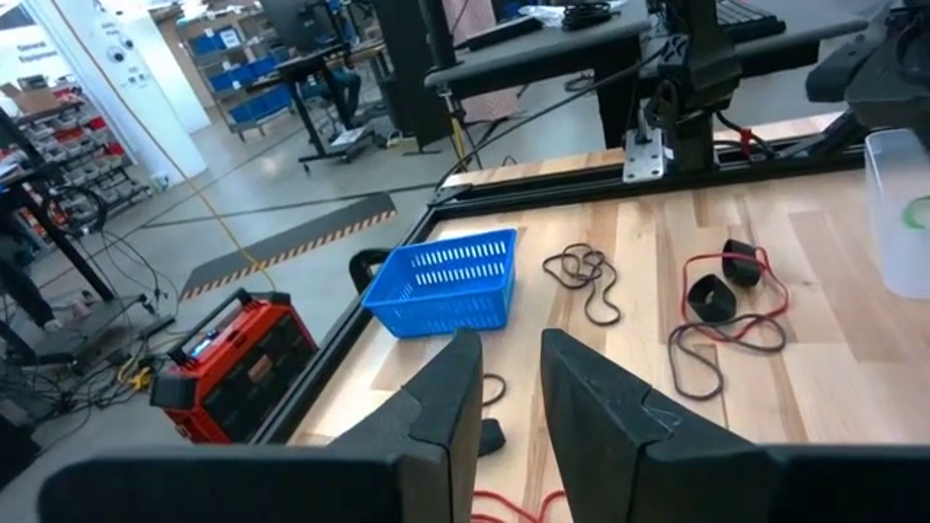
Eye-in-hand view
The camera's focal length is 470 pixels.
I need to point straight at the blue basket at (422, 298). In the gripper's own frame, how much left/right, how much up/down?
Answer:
2.2 inches left, 5.1 inches down
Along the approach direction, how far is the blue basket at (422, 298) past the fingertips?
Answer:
12.6 inches
